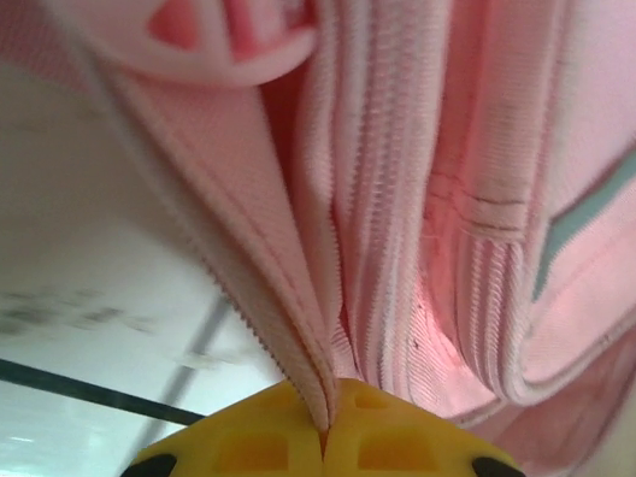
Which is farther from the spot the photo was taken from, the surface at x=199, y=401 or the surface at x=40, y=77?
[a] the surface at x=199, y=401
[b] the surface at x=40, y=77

[a]

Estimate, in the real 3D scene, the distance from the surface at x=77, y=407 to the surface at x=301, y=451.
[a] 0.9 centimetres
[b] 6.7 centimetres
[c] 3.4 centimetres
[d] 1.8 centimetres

[b]

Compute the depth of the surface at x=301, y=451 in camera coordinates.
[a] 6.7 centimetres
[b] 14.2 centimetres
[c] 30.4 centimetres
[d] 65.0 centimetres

[a]

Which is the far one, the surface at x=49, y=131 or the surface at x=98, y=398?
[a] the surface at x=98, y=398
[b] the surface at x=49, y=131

[a]

